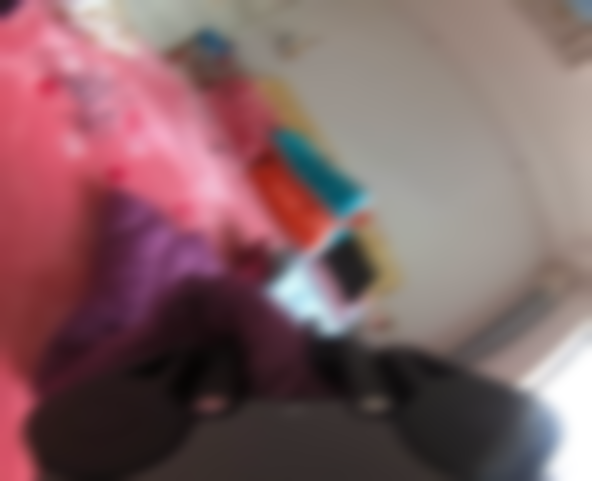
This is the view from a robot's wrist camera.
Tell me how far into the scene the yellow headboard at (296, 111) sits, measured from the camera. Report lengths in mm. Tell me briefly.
Approximately 1882mm.
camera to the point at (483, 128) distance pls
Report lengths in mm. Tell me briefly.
1707mm.
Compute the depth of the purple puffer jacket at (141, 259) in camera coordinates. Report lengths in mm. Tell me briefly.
263mm from the camera.
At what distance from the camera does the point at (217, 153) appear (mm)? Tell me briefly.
Roughly 1091mm from the viewpoint.
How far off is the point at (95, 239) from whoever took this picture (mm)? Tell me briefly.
Looks like 271mm.
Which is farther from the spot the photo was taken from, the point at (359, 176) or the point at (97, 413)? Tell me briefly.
The point at (359, 176), it's more distant.
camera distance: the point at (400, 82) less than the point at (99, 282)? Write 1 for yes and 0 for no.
0
